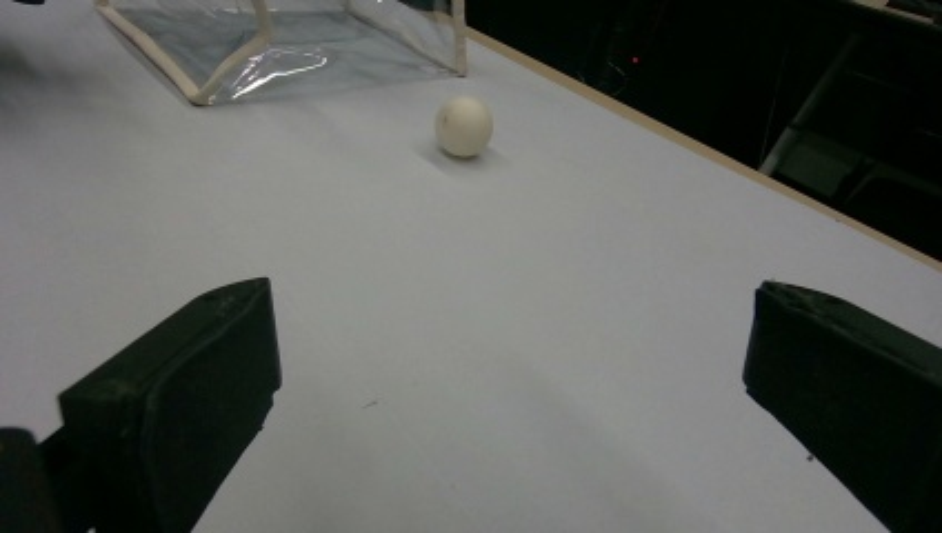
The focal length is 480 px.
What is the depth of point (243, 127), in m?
0.31
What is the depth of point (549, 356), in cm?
21.3
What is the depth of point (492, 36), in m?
1.55
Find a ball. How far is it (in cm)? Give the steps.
Pixel: (465, 125)
Edge pixels: (463, 96), (463, 158)
Apparent span = 158 - 96 = 62 px
Actual span ≈ 4.0 cm
Distance from the camera = focal length · actual span / apparent span = 480 · 4.0 / 62 = 31.0 cm
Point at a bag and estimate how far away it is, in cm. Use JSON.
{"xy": [289, 45], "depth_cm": 43.9}
